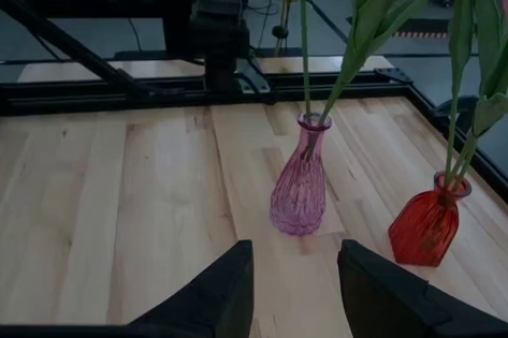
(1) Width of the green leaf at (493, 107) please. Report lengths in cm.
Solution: 1.8
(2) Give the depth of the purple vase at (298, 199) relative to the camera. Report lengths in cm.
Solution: 39.3
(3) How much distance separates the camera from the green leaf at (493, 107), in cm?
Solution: 22.1
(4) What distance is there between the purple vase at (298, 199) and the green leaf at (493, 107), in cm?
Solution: 21.3
